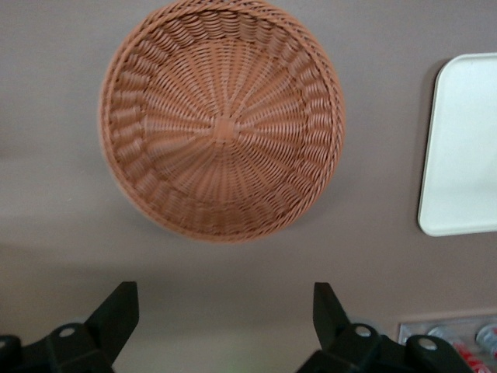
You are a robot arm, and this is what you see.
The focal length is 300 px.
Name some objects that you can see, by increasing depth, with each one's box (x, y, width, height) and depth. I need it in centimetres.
brown wicker basket: [100, 0, 245, 242], 39.8 cm
white rectangular tray: [419, 54, 78, 182], 46.7 cm
clear plastic tray: [398, 315, 99, 58], 54.7 cm

